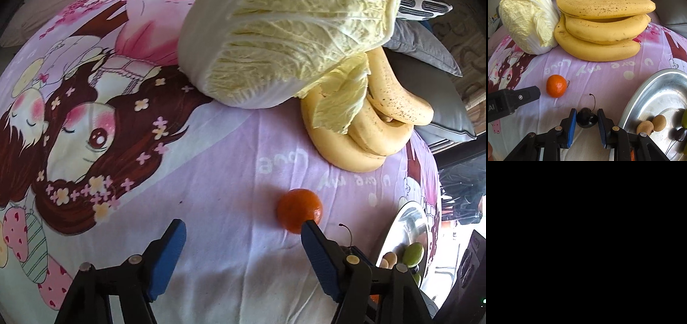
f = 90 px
estimated 3D distance, the pink cartoon bedsheet @ (599, 77) to the dark cherry @ (587, 119) (centimeters) ... 7.5
sensor-to-dark cherry @ (587, 119) distance (centimeters) ... 10.5
the small orange tangerine @ (556, 86) camera depth (centimeters) ... 13.2
the metal plate @ (659, 95) z-depth (centimeters) ... 12.1
d_depth(pixel (569, 55), pixel (614, 113)) (centimeters) ... 5.5
